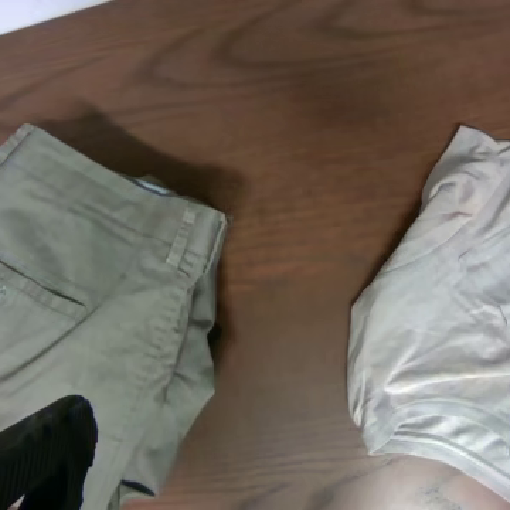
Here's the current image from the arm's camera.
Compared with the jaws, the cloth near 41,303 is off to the left.
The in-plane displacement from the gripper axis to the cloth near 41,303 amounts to 19 cm left and 11 cm down.
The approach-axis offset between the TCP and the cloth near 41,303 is 22 cm.
